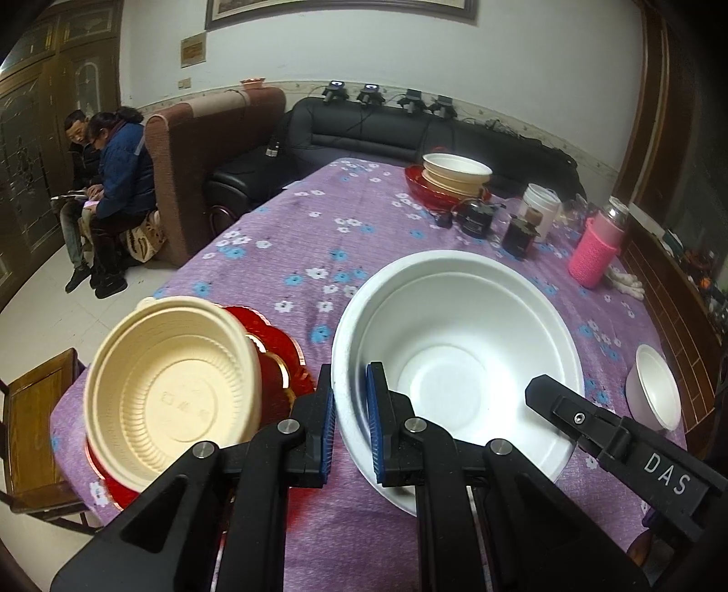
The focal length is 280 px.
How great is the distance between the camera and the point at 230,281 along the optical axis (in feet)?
1.051

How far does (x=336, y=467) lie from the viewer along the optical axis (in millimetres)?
185

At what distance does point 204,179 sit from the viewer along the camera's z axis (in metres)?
1.169

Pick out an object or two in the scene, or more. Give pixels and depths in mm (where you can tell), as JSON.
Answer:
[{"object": "purple flowered tablecloth", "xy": [291, 255], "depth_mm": 371}, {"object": "cream bowl", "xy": [169, 396], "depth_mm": 176}, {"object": "small white bowl", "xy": [655, 387]}]

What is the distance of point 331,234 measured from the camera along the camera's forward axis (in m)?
0.409

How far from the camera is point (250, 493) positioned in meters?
0.051

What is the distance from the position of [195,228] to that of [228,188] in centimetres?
29.8

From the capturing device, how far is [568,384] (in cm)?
10.9

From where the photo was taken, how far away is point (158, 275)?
1363mm

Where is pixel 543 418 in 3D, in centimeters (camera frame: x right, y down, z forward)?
(10.3, 6.3, 11.3)

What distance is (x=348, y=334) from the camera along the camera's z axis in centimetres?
11.2

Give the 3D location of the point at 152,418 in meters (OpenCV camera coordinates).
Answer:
(-0.153, 0.093, 0.163)

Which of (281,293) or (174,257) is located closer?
(281,293)

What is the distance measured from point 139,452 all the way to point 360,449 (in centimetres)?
17.0

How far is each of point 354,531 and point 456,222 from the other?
19.80 inches

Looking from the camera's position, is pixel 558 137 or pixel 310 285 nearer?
pixel 310 285

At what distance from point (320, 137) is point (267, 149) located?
30.6 centimetres

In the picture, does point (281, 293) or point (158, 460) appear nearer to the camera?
point (158, 460)
